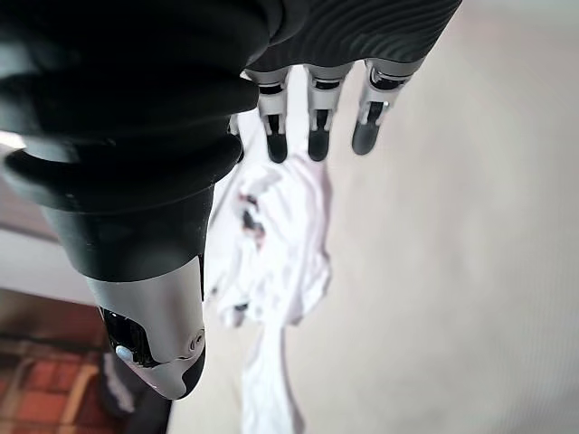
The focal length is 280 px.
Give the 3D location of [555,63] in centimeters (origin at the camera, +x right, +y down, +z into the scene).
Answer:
(20.3, -12.1, 20.1)

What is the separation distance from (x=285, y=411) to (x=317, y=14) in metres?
0.42

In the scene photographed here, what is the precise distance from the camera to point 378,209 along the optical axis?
0.31 m

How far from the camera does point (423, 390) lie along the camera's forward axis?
256 mm

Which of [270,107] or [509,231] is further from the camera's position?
[509,231]

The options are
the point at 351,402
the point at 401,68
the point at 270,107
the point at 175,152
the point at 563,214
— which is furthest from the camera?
the point at 351,402

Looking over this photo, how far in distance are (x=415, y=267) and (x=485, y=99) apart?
0.15 meters

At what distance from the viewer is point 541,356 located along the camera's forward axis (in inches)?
7.78

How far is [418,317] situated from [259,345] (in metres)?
0.27

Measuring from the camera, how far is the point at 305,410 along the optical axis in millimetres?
356

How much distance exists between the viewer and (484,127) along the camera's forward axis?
0.23m

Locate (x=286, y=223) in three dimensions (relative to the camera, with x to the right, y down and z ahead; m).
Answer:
(0.015, -0.010, 0.430)

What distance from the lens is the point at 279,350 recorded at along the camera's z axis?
1.310 feet

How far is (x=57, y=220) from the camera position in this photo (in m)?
0.05

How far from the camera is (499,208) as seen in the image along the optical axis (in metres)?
0.21

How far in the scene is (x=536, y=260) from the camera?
0.20m

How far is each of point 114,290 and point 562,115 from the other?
282 millimetres

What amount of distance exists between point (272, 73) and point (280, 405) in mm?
402

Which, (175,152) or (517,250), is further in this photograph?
(517,250)

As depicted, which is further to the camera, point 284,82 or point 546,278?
point 546,278

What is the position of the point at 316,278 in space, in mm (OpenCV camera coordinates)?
(50, 60, 359)

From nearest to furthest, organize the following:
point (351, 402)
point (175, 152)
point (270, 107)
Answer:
point (175, 152) → point (270, 107) → point (351, 402)

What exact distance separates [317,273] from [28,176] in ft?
1.08
